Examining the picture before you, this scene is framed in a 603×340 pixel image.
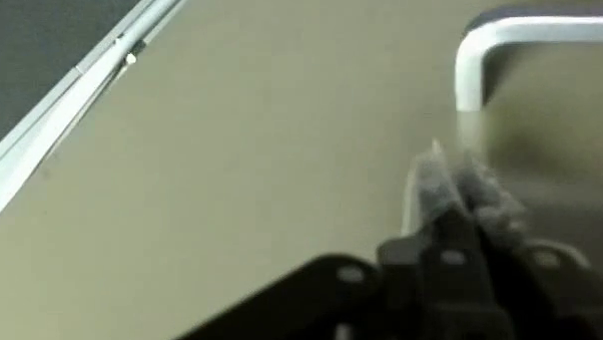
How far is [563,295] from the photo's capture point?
115 millimetres

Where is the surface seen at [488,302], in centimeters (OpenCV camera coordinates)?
(2.8, 2.0, 11.0)

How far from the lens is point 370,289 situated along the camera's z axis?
4.61 inches

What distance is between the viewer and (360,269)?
0.121 m

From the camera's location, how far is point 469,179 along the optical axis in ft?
0.536

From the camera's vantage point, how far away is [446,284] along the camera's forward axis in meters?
0.119

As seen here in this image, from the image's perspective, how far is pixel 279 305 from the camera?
111mm

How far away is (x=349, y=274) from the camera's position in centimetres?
11.8

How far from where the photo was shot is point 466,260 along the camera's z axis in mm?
125

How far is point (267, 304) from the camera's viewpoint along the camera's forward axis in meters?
0.112
